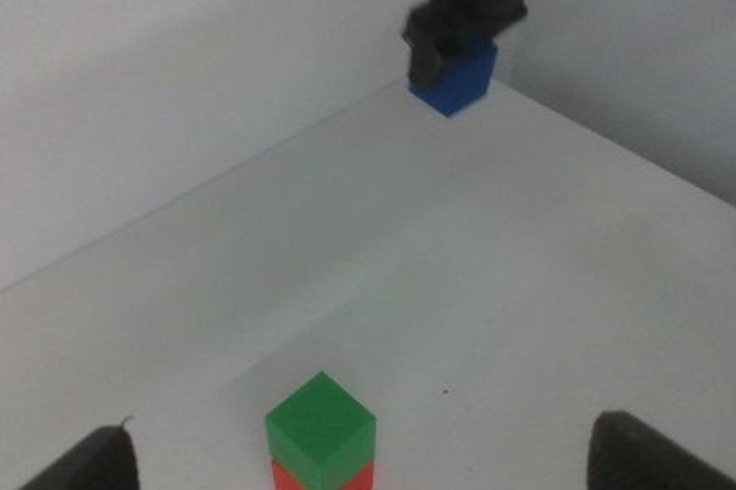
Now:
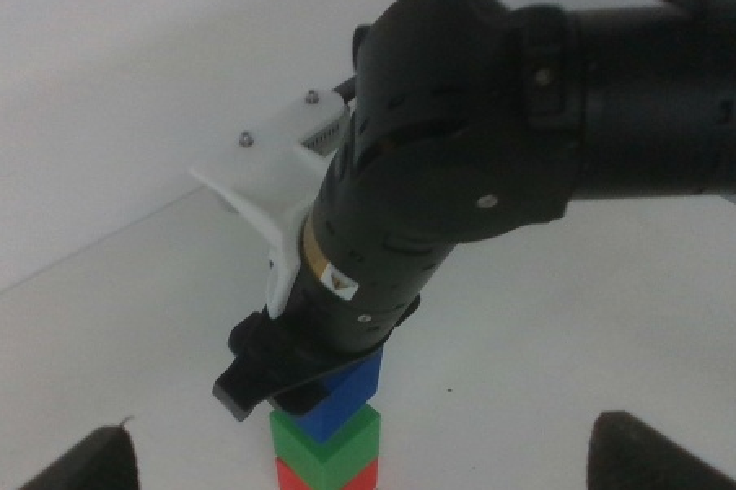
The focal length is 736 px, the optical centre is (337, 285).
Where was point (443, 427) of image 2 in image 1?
[440, 428]
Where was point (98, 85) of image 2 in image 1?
[91, 86]
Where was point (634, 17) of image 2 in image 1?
moved
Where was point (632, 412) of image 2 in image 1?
[632, 412]
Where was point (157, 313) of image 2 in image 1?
[152, 315]
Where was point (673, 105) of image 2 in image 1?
moved
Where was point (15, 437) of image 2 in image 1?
[9, 440]
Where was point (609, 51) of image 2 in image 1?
moved
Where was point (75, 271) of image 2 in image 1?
[70, 273]
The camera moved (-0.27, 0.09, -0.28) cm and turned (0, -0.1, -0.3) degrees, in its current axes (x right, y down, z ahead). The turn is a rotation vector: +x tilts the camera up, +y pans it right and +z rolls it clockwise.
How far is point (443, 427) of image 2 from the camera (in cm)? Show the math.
In image 1: (440, 428)
Lens distortion: small
With the camera's turn undone = (440, 428) rotated by (0, 0.1, 0.3) degrees = (441, 429)
Shift in x = 441 - 443 = -2 px, too small to triangulate
Depth by eye ≈ 57.7 cm
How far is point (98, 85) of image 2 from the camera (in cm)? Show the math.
In image 1: (91, 86)
Lens distortion: small
With the camera's turn undone = (91, 86) rotated by (0, 0.1, 0.3) degrees = (93, 85)
Shift in x = 93 - 98 = -5 px, too small to triangulate
Depth by eye ≈ 63.4 cm
